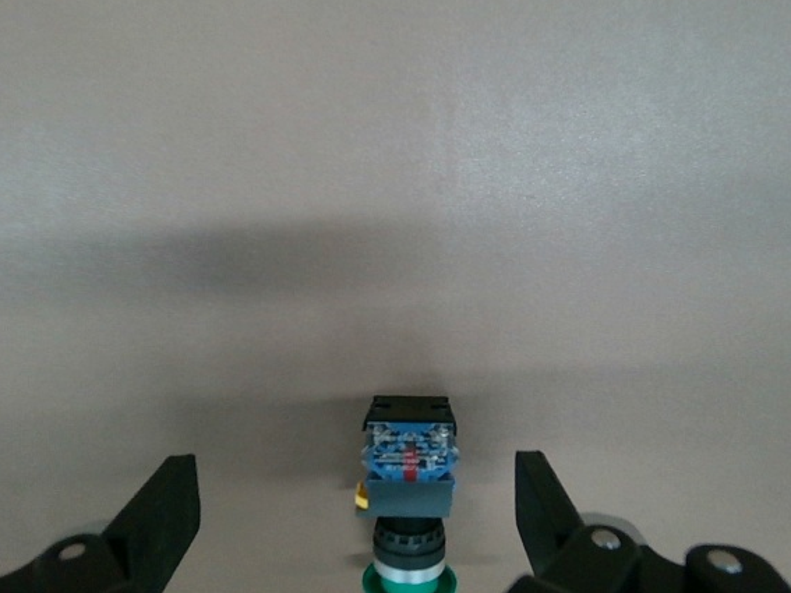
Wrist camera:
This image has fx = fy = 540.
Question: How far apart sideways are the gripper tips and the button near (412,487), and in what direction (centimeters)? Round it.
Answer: 2 cm right

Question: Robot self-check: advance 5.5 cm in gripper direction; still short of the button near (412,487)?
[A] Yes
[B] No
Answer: [B]

